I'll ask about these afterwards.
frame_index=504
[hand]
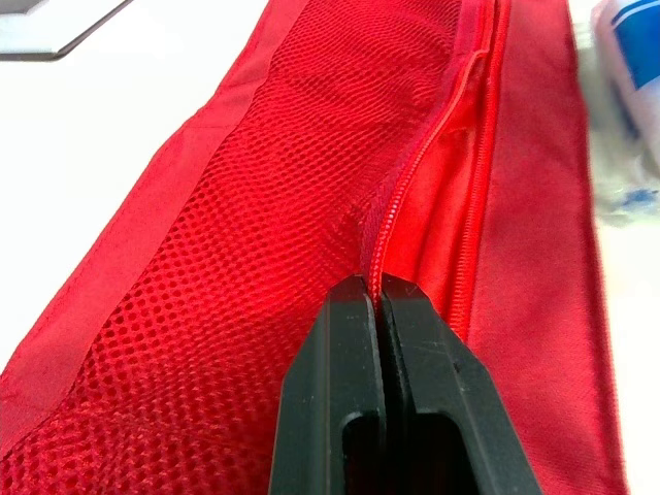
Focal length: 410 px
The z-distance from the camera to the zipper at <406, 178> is 107 mm.
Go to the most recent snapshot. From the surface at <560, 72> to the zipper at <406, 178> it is 135 mm.
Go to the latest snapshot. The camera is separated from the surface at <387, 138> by 151 mm.
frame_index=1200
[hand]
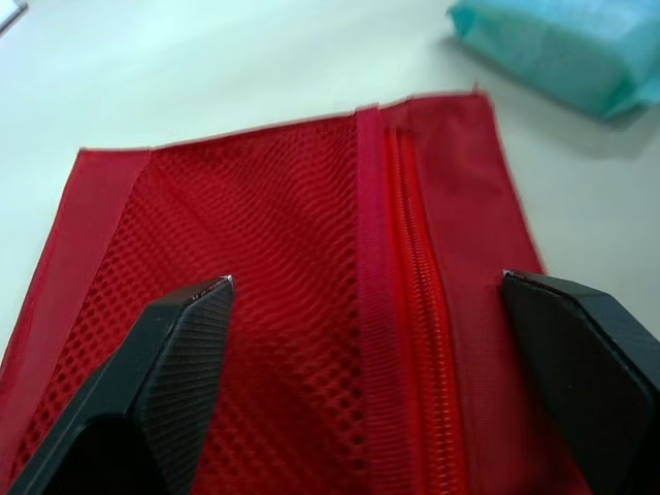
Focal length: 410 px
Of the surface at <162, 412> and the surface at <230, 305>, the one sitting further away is the surface at <230, 305>.
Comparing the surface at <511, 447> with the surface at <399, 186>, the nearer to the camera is the surface at <511, 447>.
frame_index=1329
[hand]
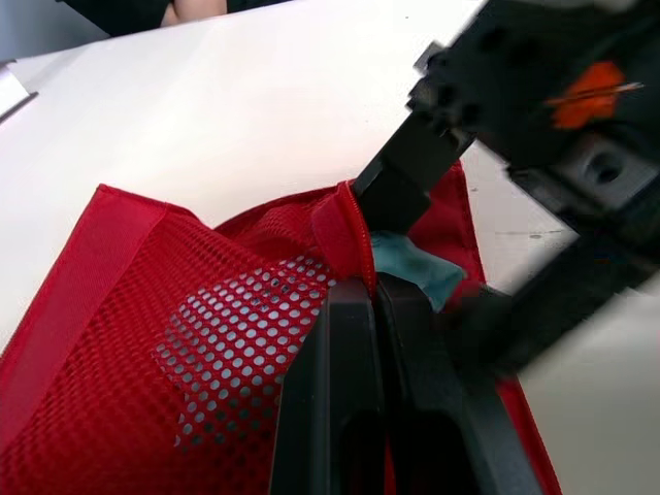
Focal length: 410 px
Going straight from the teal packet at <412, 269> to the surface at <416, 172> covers 34 mm.
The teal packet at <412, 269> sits 127 mm from the camera.
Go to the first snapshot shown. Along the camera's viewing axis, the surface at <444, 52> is 175 mm out.
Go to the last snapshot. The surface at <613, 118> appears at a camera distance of 75 mm.
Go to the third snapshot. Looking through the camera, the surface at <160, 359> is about 126 mm away.
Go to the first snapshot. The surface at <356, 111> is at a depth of 164 mm.
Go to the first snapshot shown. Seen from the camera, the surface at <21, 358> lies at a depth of 126 mm.
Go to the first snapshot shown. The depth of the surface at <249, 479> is 85 mm.
